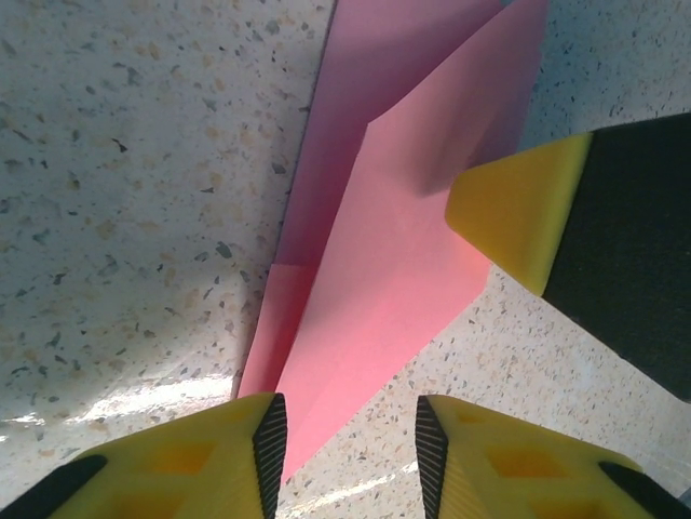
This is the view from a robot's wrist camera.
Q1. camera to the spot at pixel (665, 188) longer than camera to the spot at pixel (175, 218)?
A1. nope

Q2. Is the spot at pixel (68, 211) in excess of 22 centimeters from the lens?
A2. nope

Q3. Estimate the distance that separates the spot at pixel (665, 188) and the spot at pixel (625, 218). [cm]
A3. 0.8 centimeters

